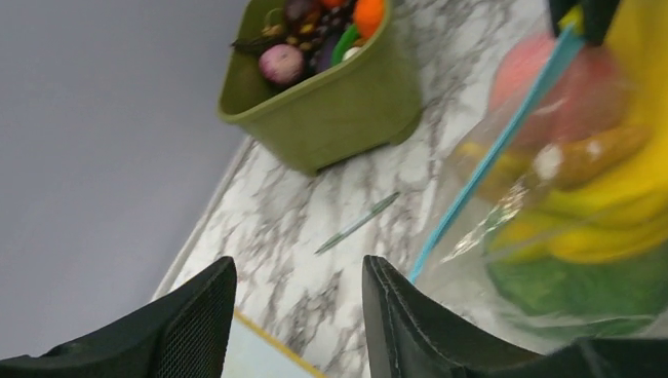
Input: Quick one: the point at (308,178) nearer the lens than the point at (206,179)? Yes or no?
Output: yes
Input: Tell me how far into the scene the point at (624,280) sits, measured from the camera. I need it in centimetres. Digits only.
Output: 23.8
Input: Tell me the distance from the camera to the point at (11,125). I need it in centimetres. Digits only.
Output: 59.4
Input: distance between the point at (11,125) and the point at (624,280) (centimetres)? Digits only.
Output: 70.9
Input: 43 cm — is the point at (80,232) closer than that to the camera? Yes or no?
Output: no
